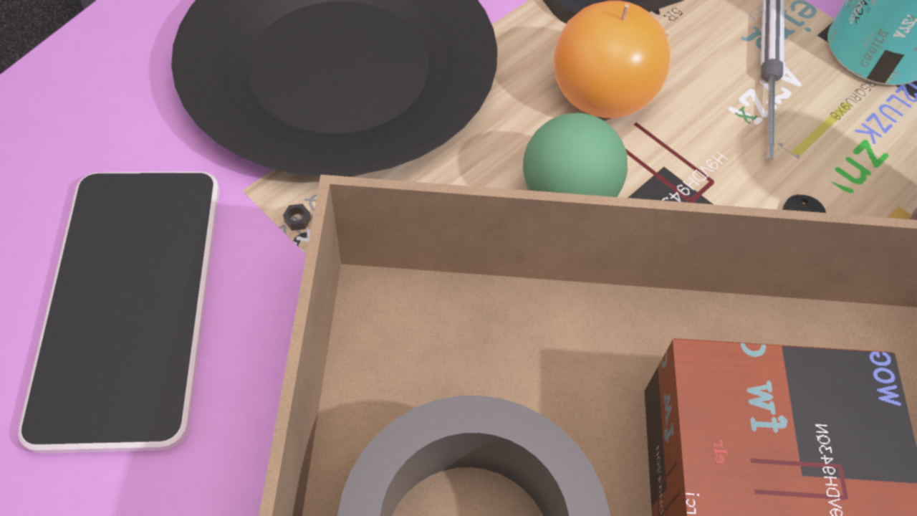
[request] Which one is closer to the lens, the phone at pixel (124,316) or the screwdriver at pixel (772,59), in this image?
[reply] The phone
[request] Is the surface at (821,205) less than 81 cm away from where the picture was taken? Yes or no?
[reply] Yes
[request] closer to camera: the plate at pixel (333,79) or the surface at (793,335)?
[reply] The surface at (793,335)
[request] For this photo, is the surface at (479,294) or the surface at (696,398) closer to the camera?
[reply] The surface at (696,398)
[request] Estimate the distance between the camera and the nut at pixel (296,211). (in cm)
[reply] Roughly 46.1 cm
